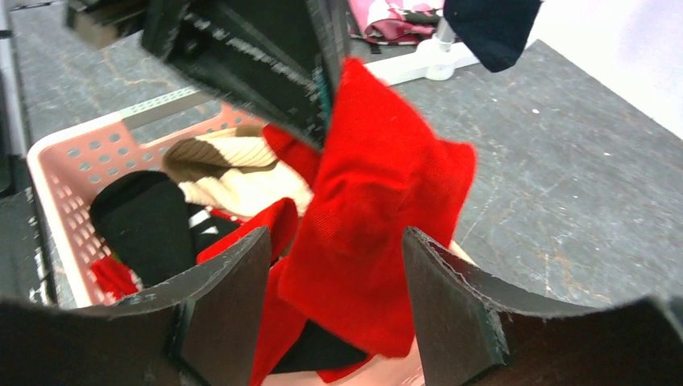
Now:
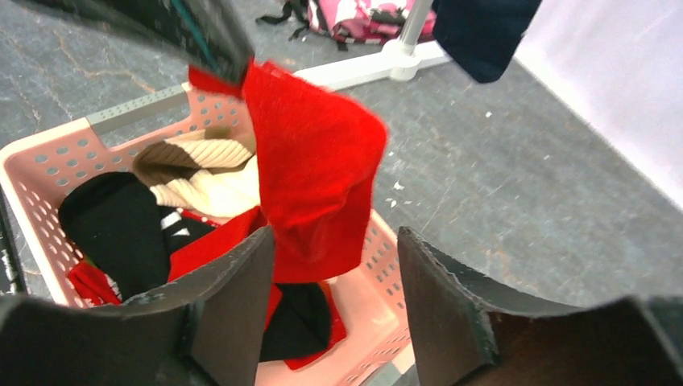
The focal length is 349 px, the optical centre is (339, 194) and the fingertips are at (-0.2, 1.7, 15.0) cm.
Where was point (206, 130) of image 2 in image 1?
[237, 129]
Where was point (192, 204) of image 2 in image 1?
[222, 203]
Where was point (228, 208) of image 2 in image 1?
[257, 208]
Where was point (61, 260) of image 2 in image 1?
[85, 253]
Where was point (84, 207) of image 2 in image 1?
[115, 203]
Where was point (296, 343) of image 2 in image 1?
[332, 352]
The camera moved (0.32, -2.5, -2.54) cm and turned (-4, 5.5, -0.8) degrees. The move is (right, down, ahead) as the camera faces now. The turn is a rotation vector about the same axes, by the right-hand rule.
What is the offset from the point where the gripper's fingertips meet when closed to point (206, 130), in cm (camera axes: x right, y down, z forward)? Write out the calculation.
In image 1: (237, 129)
Lens distortion: small
Without the rotation = (237, 129) rotated by (4, -5.5, 0.8) degrees = (199, 99)
Disparity in y = 99 − 130 = -31 px
Pixels from centre = 99 − 194 = -95 px
Depth = (focal length × move down − pixels from centre × move ahead) / disparity = (349 × (-2.5) − (-95) × (-2.54)) / (-31) = (-872.5 − 241.3) / (-31) = -1113.8 / (-31) = 35.9 cm
Right of the camera = (x − centre x) × depth / focal length = (206 − 339) × 35.9 / 349 = -13.7 cm
Down from the camera = (y − centre y) × depth / focal length = (130 − 194) × 35.9 / 349 = -6.6 cm
Offset = (right, down, depth) − fingertips = (-13.7, -6.6, 35.9) − (-0.2, 1.7, 15.0) = (-13.5, -8.3, 20.9) cm
Would the fingertips close on that exact spot? no
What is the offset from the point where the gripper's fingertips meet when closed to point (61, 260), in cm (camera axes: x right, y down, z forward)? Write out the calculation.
In image 1: (85, 253)
Lens distortion: small
Without the rotation = (85, 253) rotated by (4, -5.5, 0.8) degrees = (32, 228)
Disparity in y = 228 − 260 = -32 px
Pixels from centre = 228 − 194 = 34 px
Depth = (focal length × move down − pixels from centre × move ahead) / disparity = (349 × (-2.5) − 34 × (-2.54)) / (-32) = (-872.5 − (-86.36)) / (-32) = -786.14 / (-32) = 24.6 cm
Right of the camera ≈ -19.8 cm
Down from the camera ≈ 4.8 cm
Offset = (right, down, depth) − fingertips = (-19.8, 4.8, 24.6) − (-0.2, 1.7, 15.0) = (-19.6, 3.1, 9.6) cm
Would the fingertips close on that exact spot? no
